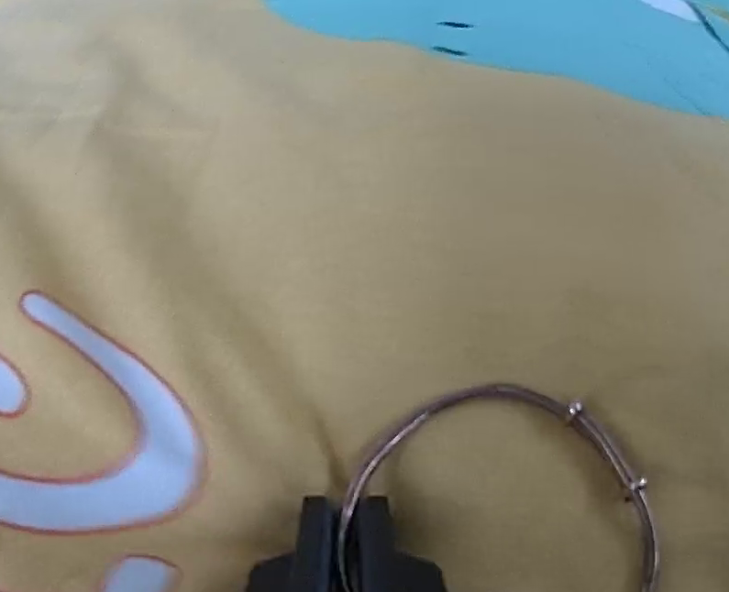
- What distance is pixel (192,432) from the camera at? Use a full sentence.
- In this image, the depth of pixel (192,432) is roughly 11.1 cm.
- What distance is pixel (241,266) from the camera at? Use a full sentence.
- In this image, the depth of pixel (241,266) is roughly 14.1 cm.
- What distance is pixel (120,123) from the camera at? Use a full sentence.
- In this image, the depth of pixel (120,123) is roughly 17.7 cm.
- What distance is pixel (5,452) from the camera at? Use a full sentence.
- In this image, the depth of pixel (5,452) is roughly 10.0 cm.
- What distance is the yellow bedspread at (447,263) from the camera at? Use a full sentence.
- In this image, the depth of the yellow bedspread at (447,263) is roughly 14.4 cm.
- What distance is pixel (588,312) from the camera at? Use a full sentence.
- In this image, the depth of pixel (588,312) is roughly 13.5 cm.
